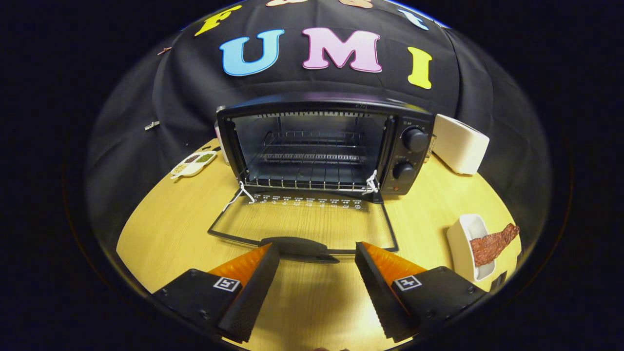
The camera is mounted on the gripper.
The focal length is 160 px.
point (x=355, y=291) depth (from camera): 158 mm
measured depth of point (x=436, y=99): 554 mm
far object point (x=197, y=146) vs point (x=392, y=210): point (x=197, y=146)
point (x=444, y=232) z-depth: 210 mm
